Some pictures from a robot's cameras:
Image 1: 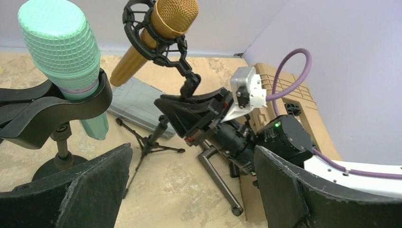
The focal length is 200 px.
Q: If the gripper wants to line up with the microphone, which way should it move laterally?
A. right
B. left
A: B.
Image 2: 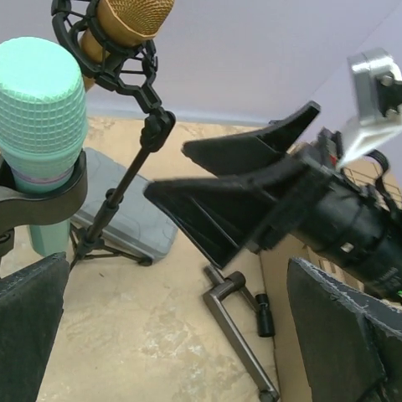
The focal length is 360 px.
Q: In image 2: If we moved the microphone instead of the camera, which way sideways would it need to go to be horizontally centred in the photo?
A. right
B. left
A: A.
